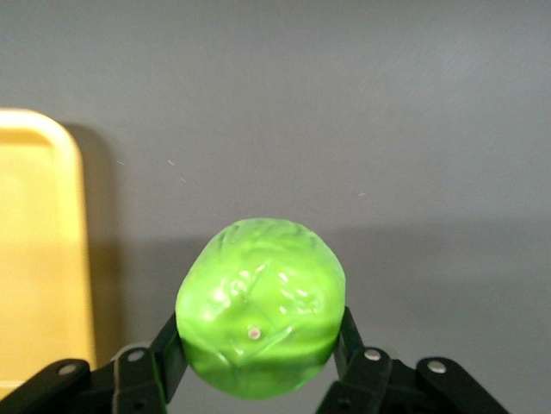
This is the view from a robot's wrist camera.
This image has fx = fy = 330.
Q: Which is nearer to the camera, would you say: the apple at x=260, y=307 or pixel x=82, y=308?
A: The apple at x=260, y=307.
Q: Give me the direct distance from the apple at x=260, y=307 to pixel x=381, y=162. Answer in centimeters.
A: Approx. 21.1 cm.
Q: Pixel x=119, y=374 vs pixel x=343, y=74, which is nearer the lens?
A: Pixel x=119, y=374.
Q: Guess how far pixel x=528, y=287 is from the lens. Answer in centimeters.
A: Approx. 31.3 cm.
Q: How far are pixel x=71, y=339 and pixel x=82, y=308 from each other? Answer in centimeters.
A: Approx. 4.7 cm.
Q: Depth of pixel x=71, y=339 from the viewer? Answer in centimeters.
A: Approx. 30.0 cm.
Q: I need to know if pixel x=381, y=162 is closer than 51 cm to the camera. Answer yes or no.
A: Yes.
